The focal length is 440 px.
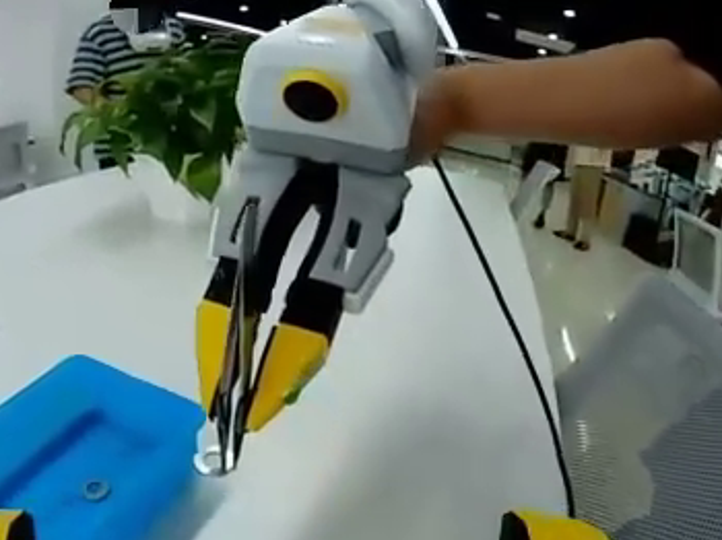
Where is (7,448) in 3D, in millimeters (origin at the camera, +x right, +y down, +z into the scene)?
(-225, 113, 195)

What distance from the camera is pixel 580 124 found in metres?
0.263

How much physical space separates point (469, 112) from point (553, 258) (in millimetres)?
3941

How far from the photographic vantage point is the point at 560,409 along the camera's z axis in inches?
16.21

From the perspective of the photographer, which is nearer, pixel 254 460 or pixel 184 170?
pixel 254 460

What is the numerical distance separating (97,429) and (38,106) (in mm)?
3303

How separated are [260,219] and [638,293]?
1.280 feet

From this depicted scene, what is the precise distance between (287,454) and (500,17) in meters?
5.891

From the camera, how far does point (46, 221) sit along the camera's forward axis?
2.221ft

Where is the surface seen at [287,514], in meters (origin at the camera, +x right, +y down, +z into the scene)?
(-0.040, 0.151, 0.238)

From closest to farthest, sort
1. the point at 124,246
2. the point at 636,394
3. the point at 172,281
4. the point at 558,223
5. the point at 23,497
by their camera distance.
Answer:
the point at 23,497
the point at 636,394
the point at 172,281
the point at 124,246
the point at 558,223

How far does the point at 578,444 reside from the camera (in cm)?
36.4

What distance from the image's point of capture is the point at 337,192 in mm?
201

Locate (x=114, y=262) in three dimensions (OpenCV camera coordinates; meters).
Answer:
(-0.340, -0.017, 0.539)

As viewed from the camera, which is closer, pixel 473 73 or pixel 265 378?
pixel 265 378

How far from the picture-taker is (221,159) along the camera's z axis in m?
0.645

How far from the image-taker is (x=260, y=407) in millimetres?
162

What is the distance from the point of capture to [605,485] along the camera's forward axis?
12.19 inches

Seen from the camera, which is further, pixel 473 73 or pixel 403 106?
pixel 473 73

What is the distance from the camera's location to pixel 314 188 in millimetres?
219

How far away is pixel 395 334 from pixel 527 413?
16.7 cm

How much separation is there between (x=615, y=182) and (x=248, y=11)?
15.548 ft

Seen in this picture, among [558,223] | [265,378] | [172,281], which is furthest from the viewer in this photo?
[558,223]
